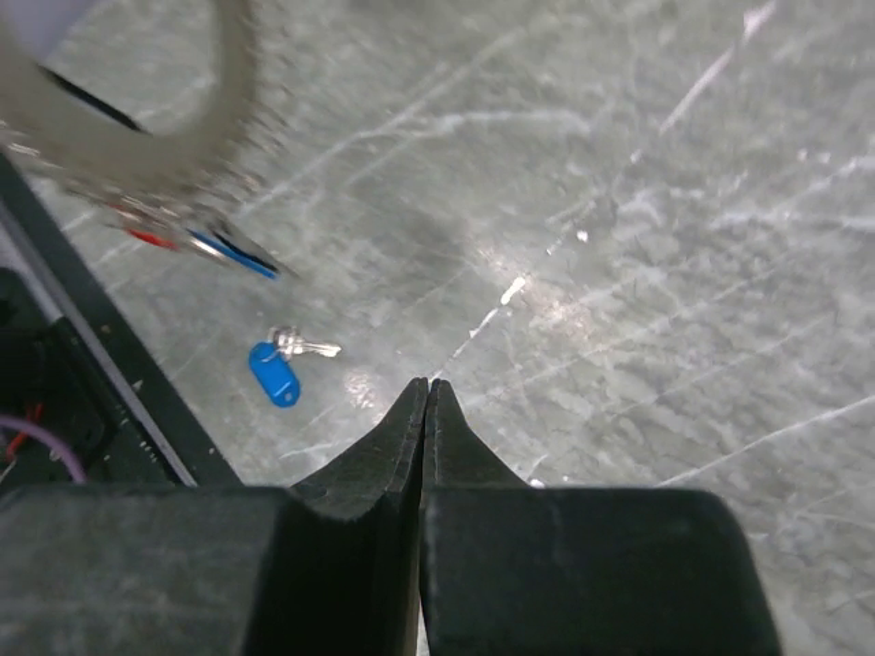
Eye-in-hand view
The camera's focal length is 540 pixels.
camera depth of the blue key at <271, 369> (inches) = 13.7
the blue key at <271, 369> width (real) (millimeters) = 23
